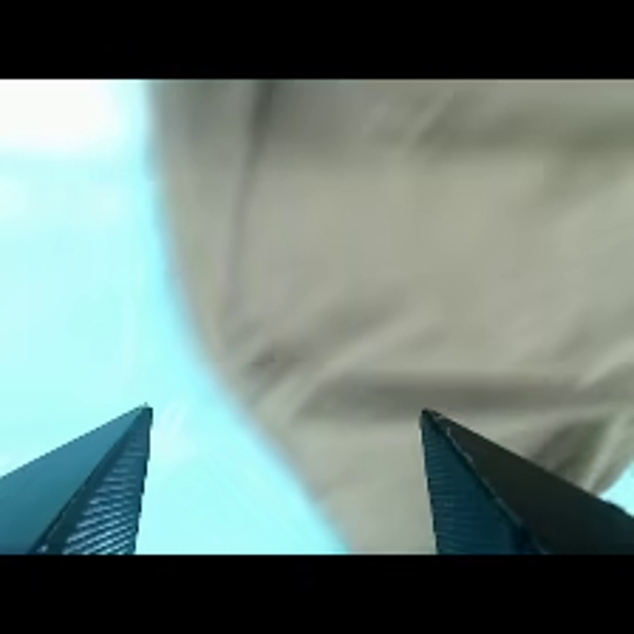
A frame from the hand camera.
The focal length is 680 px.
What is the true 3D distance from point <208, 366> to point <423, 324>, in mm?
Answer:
It comes to 82 mm.
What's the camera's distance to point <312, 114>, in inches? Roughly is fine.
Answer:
It's roughly 7 in from the lens.
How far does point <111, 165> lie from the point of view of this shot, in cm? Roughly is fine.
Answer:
19 cm, roughly.
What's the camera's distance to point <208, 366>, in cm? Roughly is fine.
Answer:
25 cm or so.
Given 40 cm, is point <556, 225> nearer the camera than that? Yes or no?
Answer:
Yes
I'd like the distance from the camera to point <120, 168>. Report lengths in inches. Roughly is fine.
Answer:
8 in or so.
